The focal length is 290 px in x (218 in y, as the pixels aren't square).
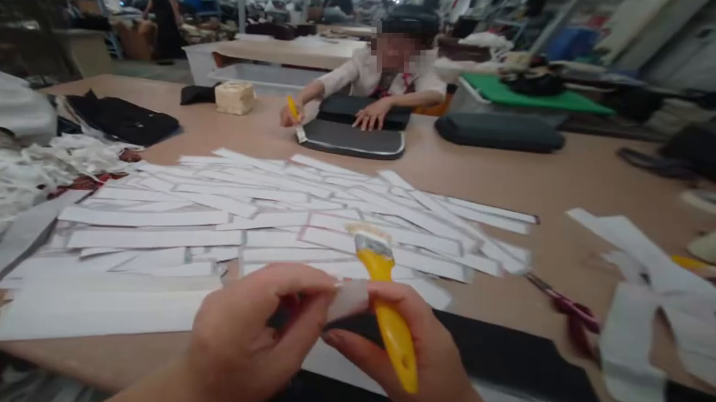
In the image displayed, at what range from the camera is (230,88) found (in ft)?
2.841

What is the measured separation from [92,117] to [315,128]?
64.5cm

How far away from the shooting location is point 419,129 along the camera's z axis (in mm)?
1082

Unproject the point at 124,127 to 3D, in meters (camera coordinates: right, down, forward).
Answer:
(-0.646, -0.277, 0.655)

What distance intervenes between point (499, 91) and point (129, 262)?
201.7 cm

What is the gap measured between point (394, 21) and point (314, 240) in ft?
3.214

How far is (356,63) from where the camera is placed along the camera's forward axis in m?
1.065

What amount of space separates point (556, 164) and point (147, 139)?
1138 millimetres

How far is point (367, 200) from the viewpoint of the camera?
618 mm

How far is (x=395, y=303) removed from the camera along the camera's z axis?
0.648 feet

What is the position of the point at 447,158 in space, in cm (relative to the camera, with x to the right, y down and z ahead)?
(23.2, -15.8, 87.8)

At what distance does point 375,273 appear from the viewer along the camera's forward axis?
0.775ft

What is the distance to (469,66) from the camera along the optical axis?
224.5 centimetres

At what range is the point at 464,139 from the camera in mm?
983

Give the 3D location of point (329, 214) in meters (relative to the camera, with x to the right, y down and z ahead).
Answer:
(-0.058, 0.033, 0.550)

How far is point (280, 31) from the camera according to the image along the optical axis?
247.9cm

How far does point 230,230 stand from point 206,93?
92.7 cm

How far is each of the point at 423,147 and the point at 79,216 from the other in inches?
34.78
